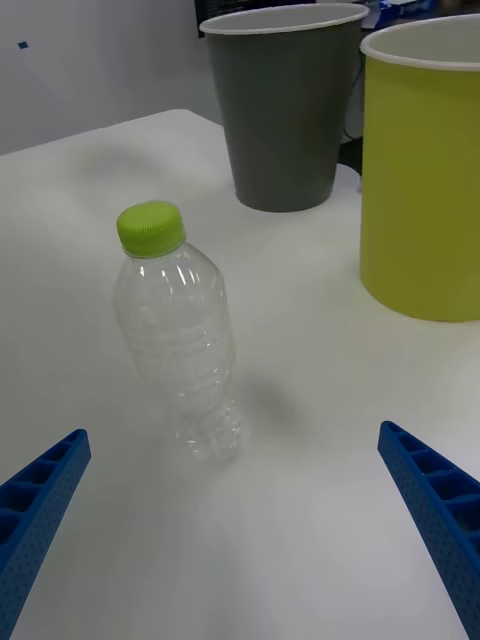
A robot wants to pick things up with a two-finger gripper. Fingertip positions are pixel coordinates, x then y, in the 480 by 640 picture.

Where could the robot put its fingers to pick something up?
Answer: [[103, 310], [209, 233]]

